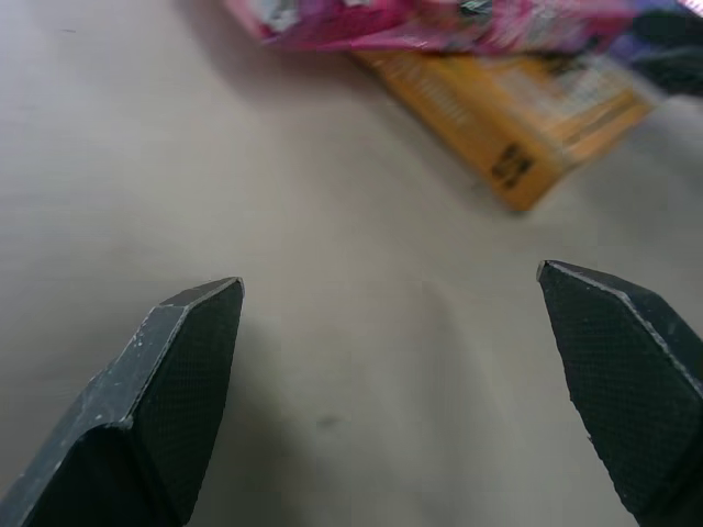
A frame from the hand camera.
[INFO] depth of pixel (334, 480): 9.1 cm.
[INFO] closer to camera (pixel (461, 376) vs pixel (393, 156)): Pixel (461, 376).
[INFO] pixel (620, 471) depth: 7.0 cm.
